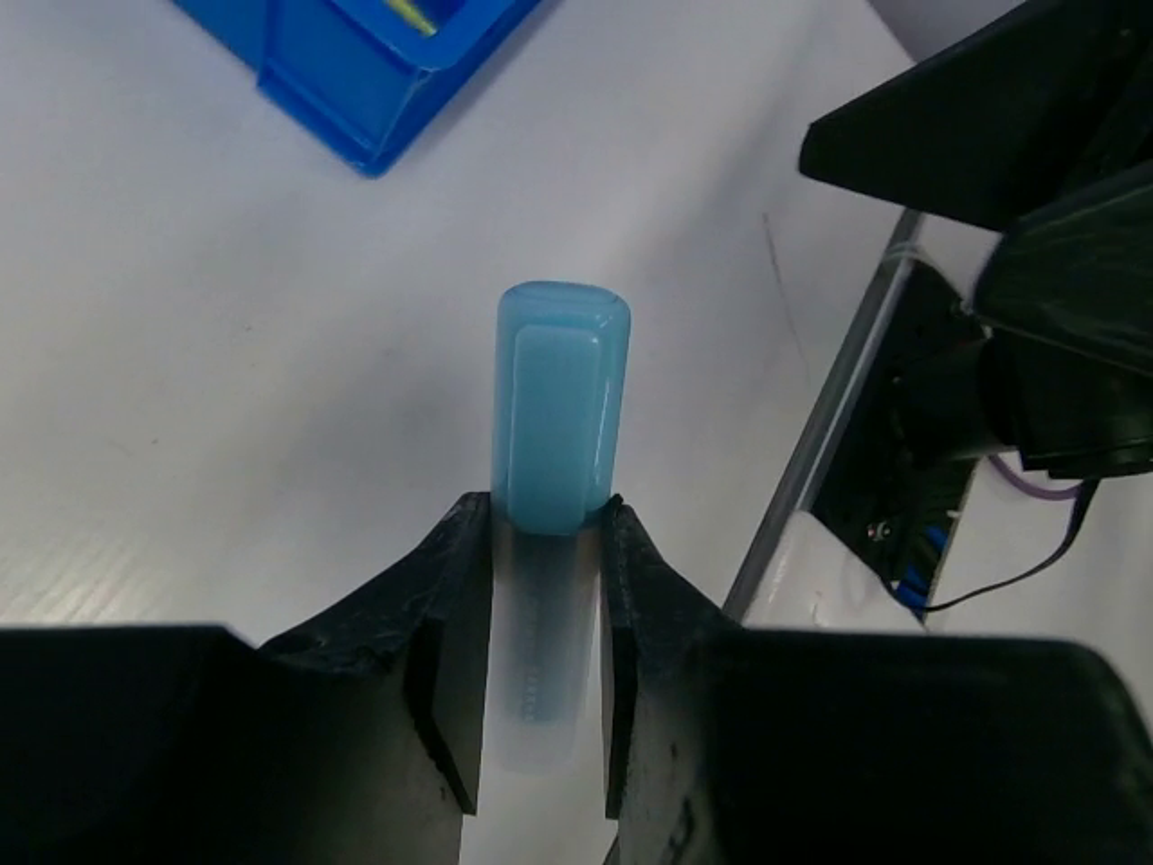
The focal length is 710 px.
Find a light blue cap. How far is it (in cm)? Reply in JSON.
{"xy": [562, 332], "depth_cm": 11.9}
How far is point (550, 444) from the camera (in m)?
0.127
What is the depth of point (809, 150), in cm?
16.7
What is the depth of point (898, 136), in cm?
16.6
